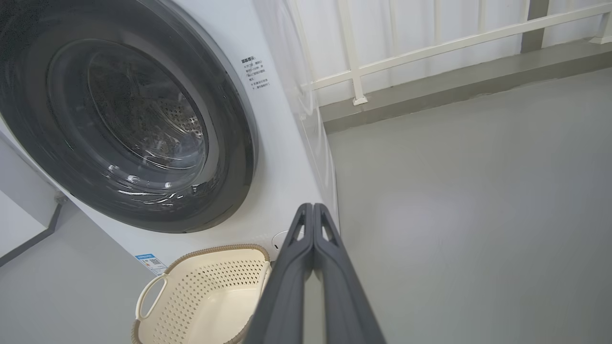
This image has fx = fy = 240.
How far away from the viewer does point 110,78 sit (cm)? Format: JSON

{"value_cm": 41.3}

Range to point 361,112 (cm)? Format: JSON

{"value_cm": 103.7}

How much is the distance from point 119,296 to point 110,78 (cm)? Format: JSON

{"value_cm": 66.0}

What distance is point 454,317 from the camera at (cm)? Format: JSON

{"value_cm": 39.2}

